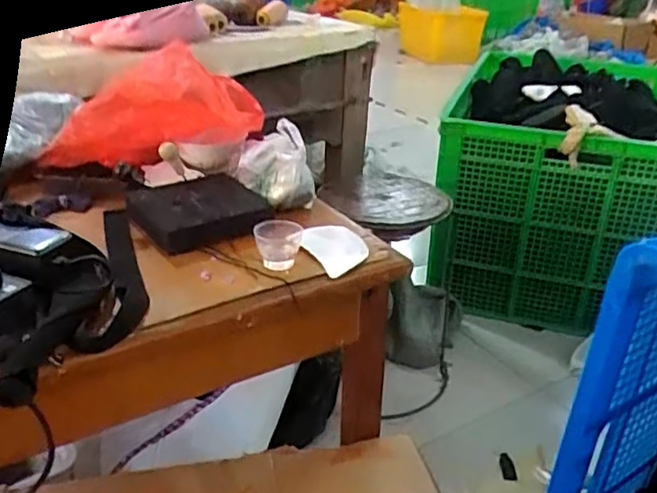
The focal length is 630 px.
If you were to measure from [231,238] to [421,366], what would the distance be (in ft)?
2.595

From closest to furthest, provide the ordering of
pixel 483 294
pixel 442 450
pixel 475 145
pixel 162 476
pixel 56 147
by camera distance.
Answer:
pixel 162 476
pixel 56 147
pixel 442 450
pixel 475 145
pixel 483 294

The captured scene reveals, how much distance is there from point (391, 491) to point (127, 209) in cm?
49.3

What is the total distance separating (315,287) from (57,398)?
28.8cm

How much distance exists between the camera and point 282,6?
1.515 meters

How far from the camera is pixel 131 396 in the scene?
2.124 feet

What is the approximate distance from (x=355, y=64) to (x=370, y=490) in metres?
0.956

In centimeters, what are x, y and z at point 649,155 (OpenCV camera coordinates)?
(69.4, -19.8, 136.2)

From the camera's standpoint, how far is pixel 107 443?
123.5 centimetres

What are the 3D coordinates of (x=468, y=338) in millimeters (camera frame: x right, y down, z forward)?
(353, 233, 1594)

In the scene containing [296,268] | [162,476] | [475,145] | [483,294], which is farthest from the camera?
[483,294]

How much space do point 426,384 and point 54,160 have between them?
91.3cm

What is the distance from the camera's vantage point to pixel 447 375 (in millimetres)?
1455

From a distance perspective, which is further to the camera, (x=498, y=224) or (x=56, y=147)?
(x=498, y=224)

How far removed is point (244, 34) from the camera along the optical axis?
62.02 inches

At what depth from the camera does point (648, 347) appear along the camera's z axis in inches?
28.70

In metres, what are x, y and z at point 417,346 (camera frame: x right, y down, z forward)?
(0.202, 0.228, 1.437)

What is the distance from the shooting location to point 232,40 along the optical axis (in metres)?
1.575

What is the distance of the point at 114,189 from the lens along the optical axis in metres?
0.871

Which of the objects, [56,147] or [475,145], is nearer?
[56,147]

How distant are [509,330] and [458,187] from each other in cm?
40.2

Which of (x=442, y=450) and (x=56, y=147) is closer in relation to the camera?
(x=56, y=147)

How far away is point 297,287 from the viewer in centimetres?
71.1
